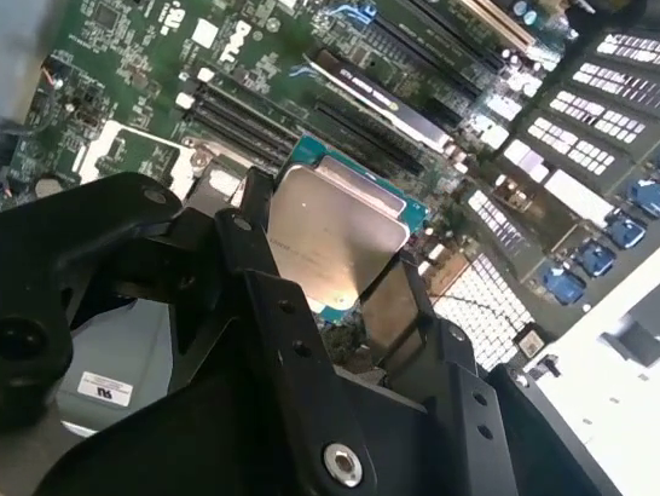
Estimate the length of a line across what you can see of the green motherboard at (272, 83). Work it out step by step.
Physical span ~ 29.2 cm
Endpoints: (54, 83), (502, 84)
Span in pixels = sqrt((502 - 54)**2 + (84 - 83)**2) = 448 px
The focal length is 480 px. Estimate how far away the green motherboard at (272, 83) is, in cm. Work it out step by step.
Distance = focal length * physical span / span in pixels = 480 * 29.2 / 448 = 31.3 cm
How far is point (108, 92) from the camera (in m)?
0.30
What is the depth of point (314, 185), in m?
0.13
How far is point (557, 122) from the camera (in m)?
0.30
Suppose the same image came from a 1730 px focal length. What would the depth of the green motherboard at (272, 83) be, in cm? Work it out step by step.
Distance = focal length * physical span / span in pixels = 1730 * 29.2 / 448 = 112.8 cm
